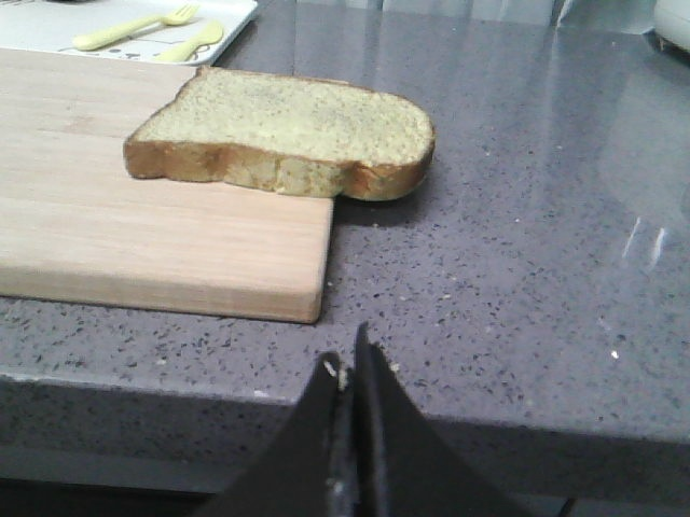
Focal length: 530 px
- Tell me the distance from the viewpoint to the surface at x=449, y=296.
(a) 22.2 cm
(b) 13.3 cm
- a
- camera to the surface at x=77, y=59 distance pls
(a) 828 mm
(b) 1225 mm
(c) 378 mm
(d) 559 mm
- c
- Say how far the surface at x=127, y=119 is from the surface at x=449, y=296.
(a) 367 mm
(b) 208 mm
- b
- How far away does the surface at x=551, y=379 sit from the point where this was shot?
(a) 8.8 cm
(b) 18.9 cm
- b
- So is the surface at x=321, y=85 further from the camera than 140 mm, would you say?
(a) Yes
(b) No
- a
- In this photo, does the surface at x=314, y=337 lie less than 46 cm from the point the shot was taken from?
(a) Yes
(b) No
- a
